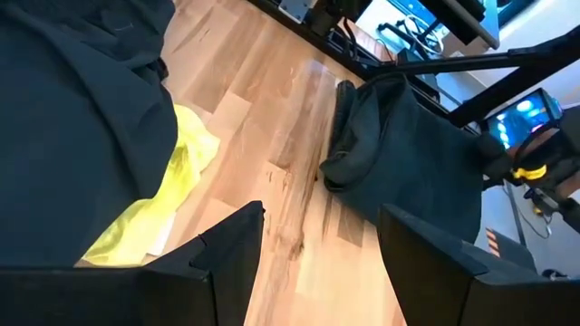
The displacement from the fingertips to the cloth seen at x=89, y=125 in the end-effector frame is 6in to the left, 0in up and 4in forward.
